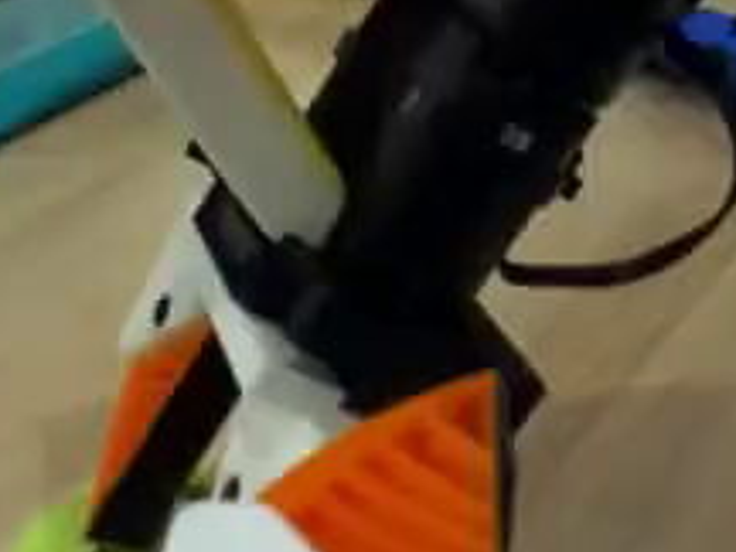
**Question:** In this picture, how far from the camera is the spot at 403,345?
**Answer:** Roughly 26.1 cm

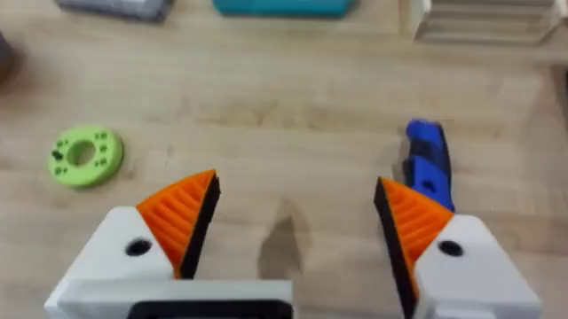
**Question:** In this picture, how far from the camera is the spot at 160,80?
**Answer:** Roughly 48.4 cm

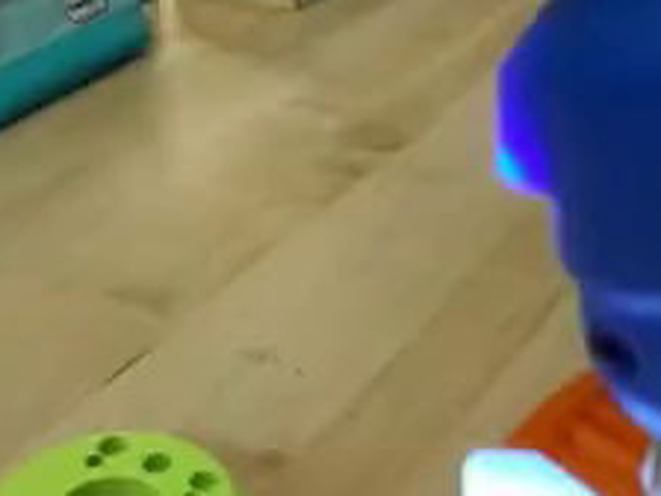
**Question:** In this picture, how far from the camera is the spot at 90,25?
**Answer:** Roughly 68.9 cm

